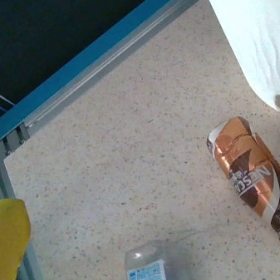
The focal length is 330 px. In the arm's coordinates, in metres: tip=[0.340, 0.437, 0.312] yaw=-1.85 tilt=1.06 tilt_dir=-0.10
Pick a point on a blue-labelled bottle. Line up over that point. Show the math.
Blue-labelled bottle: pixel (154, 269)
Where the gripper would land: (275, 278)
Offset right in the picture ≈ -0.112 m
Offset up in the picture ≈ 0.007 m
Picture right, in the arm's axes = (cos(yaw), sin(yaw)) = (cos(-1.85), sin(-1.85)) = (-0.276, -0.961)
Picture up, in the arm's axes = (-sin(yaw), cos(yaw)) = (0.961, -0.276)
Move = offset right × picture right + offset up × picture up = -0.112 × (-0.276, -0.961) + 0.007 × (0.961, -0.276) = (0.038, 0.106) m
Target = tip + move = (0.340, 0.437) + (0.038, 0.106) = (0.378, 0.543) m
Distance to move = √(0.038² + 0.106²) = 0.113 m
Already lined up (within 0.02 m)? 0.113 ≥ 0.02, so no
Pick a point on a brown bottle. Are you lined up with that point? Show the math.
Brown bottle: pixel (262, 186)
Where the gripper would land: (275, 278)
Offset right in the picture ≈ 0.004 m
Offset up in the picture ≈ 0.078 m
Picture right, in the arm's axes = (cos(yaw), sin(yaw)) = (cos(-1.85), sin(-1.85)) = (-0.276, -0.961)
Picture up, in the arm's axes = (-sin(yaw), cos(yaw)) = (0.961, -0.276)
Move = offset right × picture right + offset up × picture up = 0.004 × (-0.276, -0.961) + 0.078 × (0.961, -0.276) = (0.074, -0.025) m
Target = tip + move = (0.340, 0.437) + (0.074, -0.025) = (0.414, 0.412) m
Distance to move = √(0.074² + (-0.025)²) = 0.078 m
Lined up (within 0.02 m)? 0.078 ≥ 0.02, so no
